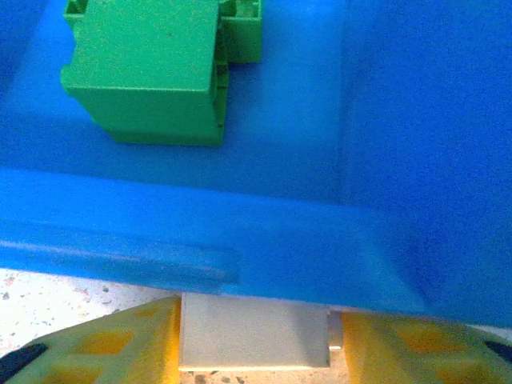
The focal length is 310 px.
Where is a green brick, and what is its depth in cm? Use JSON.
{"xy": [148, 68], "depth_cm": 8.3}
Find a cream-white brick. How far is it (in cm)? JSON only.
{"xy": [254, 332], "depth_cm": 7.7}
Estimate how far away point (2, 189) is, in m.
0.050
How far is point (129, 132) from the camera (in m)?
0.102
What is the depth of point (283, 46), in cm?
12.4
